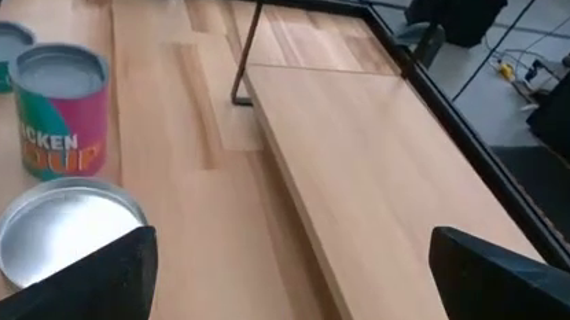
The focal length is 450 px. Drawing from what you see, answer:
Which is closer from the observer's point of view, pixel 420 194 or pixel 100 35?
pixel 420 194

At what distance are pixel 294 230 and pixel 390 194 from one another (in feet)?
0.28

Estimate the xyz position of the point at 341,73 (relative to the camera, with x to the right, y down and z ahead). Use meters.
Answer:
(0.060, -0.093, 0.485)

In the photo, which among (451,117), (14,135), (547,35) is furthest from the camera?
(547,35)

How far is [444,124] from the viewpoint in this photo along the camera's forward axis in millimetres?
564

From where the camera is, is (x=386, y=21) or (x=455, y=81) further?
(x=455, y=81)

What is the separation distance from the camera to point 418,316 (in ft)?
0.96

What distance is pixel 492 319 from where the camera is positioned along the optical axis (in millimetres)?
86

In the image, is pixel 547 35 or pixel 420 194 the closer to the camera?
pixel 420 194

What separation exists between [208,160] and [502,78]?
288.8 centimetres

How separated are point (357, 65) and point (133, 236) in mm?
553

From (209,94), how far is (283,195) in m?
0.14

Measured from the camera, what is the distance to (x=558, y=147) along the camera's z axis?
233.4cm

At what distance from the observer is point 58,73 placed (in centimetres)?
30.1

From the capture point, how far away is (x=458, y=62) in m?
2.84

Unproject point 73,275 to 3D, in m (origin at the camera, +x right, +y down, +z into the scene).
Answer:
(-0.037, 0.020, 0.075)

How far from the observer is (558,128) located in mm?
2334

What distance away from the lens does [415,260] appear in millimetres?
327

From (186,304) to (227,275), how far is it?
1.49 inches

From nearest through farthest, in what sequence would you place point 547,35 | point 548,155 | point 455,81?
point 548,155 < point 455,81 < point 547,35

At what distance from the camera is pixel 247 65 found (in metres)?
0.44

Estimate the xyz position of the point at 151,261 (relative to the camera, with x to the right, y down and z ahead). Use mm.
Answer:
(-30, 23, 99)

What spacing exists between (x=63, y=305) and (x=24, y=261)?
142mm
